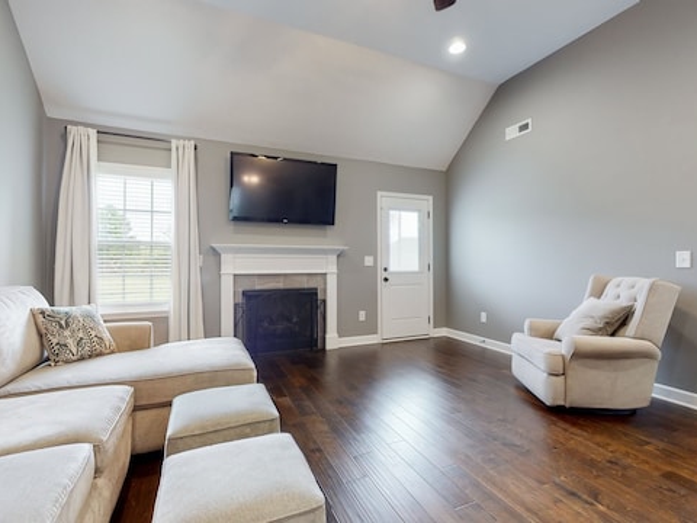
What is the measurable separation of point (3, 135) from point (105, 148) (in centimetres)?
106

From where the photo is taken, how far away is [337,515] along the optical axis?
4.90 ft

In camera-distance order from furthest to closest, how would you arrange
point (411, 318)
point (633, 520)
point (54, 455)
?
point (411, 318), point (633, 520), point (54, 455)

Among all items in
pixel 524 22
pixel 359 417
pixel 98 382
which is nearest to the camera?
pixel 98 382

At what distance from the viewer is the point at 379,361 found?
3.88 metres

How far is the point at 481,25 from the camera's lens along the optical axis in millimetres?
3210

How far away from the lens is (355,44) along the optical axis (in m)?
3.47

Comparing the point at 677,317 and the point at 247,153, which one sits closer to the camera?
the point at 677,317

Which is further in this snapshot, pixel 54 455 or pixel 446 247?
pixel 446 247

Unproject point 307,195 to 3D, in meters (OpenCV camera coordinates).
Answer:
(-0.53, -0.83, 4.31)

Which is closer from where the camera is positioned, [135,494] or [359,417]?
[135,494]

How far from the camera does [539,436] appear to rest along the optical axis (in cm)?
217

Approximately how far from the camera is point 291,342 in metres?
4.31

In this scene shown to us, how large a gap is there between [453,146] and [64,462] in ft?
16.9

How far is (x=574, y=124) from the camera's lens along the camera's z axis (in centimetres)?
349

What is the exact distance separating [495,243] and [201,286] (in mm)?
3665

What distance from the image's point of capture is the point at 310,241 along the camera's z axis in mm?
4496

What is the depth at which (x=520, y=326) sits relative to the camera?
4.06 meters

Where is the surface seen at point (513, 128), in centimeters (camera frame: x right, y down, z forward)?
(200, -161, 416)

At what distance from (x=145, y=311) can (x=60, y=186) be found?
1.50m

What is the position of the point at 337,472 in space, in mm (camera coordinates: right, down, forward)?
(-59, 1117, 1799)

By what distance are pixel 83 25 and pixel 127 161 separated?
123 centimetres

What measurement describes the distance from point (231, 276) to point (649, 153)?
167 inches
